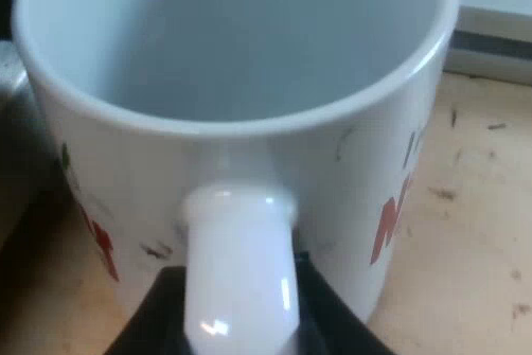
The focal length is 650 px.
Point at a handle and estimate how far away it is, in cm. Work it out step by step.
Pixel: (242, 248)
Opposite edges: (185, 299), (298, 292)
Span in pixels = sqrt((298 - 185)**2 + (299 - 292)**2) = 113 px
True span ~ 1.6 cm
Distance = focal length * true span / span in pixels = 650 * 1.6 / 113 = 9.2 cm
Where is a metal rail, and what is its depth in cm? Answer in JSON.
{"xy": [501, 15], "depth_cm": 21.5}
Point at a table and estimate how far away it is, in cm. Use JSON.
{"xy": [491, 216], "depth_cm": 20.4}
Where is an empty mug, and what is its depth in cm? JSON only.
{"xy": [236, 57], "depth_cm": 17.5}
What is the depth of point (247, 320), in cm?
8.8
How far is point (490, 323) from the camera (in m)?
0.184
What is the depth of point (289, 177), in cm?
10.8
